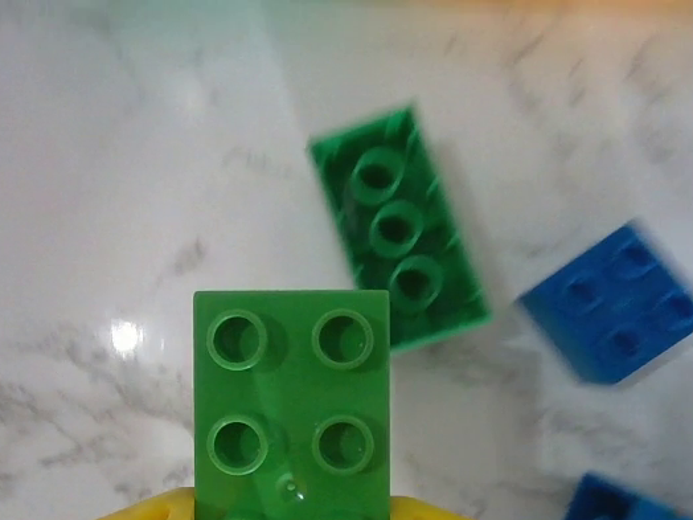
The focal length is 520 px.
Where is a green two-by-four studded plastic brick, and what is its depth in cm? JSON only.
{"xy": [291, 363], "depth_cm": 8.1}
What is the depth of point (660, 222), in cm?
15.1
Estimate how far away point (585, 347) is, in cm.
13.0
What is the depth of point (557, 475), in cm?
14.8
